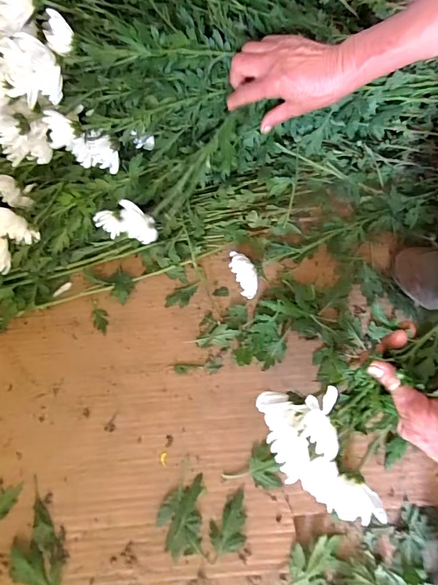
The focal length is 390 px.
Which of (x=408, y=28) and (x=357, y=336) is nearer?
(x=408, y=28)

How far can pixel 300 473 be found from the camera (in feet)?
1.210

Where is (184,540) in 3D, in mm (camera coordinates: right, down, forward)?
(-35, 236, 435)

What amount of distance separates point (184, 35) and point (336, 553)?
56.0cm

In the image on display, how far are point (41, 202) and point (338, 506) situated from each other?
17.91 inches

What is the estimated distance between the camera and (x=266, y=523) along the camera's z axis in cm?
44.2

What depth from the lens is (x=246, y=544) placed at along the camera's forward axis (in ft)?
1.424

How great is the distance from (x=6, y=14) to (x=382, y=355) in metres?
0.495

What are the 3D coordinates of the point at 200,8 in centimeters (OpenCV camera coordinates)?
(-2.4, -35.9, 43.6)

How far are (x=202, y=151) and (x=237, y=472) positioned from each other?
1.200 ft

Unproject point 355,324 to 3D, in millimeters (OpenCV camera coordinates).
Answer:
(172, 33, 514)

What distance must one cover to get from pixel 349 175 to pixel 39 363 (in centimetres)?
49.8

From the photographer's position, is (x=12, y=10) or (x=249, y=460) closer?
(x=12, y=10)

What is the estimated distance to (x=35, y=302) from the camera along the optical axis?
20.73 inches

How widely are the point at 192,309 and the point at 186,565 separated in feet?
0.850

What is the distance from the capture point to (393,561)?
0.434 meters

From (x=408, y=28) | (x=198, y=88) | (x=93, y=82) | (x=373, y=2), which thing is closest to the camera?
(x=408, y=28)

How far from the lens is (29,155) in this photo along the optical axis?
480 mm

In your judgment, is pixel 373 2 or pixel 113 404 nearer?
pixel 113 404

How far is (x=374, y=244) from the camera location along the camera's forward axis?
1.850ft

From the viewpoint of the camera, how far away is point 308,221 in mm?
566

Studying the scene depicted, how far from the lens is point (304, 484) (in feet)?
1.204

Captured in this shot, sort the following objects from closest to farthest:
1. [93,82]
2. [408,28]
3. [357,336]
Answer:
[408,28], [93,82], [357,336]
